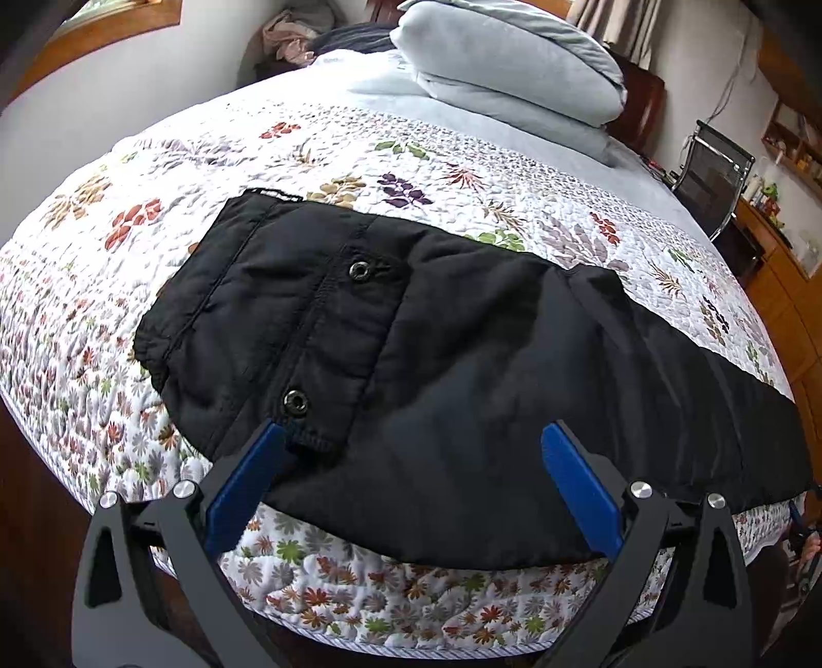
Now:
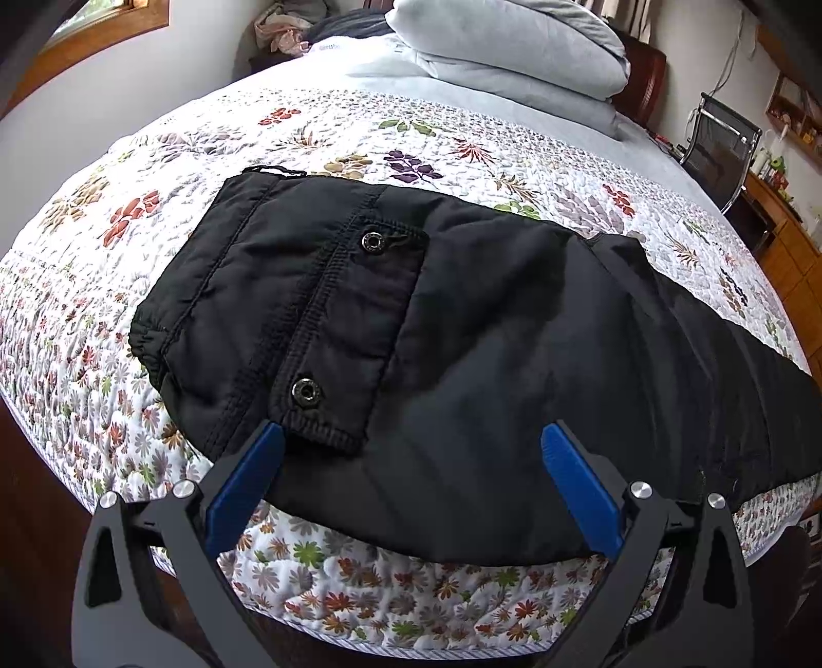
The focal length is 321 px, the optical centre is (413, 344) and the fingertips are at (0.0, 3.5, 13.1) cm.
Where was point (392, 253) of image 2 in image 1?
[377, 282]
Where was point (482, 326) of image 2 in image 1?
[457, 350]
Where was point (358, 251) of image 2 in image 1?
[345, 279]
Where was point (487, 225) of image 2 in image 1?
[466, 258]
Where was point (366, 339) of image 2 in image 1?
[350, 358]
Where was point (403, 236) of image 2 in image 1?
[387, 266]
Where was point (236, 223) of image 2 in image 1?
[236, 244]
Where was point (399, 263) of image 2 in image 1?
[383, 291]
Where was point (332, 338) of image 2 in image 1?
[320, 356]
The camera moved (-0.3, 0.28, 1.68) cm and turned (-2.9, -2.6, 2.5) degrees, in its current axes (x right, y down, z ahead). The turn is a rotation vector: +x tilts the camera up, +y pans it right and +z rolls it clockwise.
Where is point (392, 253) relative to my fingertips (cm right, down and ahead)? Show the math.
Match in image 1: (377, 282)
Lens distortion: too large to triangulate
Depth ≈ 16.7 cm
Right of the camera ≈ -1.1 cm
Down from the camera ≈ -4.9 cm
Offset = (right, down, depth) − fingertips = (-1.1, -4.9, 16.7) − (0.0, 3.5, 13.1) = (-1.1, -8.4, 3.6) cm
Is that point where the fingertips would close? no
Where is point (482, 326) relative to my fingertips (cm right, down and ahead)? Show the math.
Match in image 1: (457, 350)
Lens distortion: too large to triangulate
Depth ≈ 17.0 cm
Right of the camera = (x − centre x) × depth ÷ focal length = (482 − 413) × 17.0 ÷ 321 = 3.7 cm
Down from the camera = (y − centre y) × depth ÷ focal length = (326 − 344) × 17.0 ÷ 321 = -1.0 cm
Offset = (right, down, depth) − fingertips = (3.7, -1.0, 17.0) − (0.0, 3.5, 13.1) = (3.7, -4.5, 3.9) cm
Is that point where the fingertips would close? no
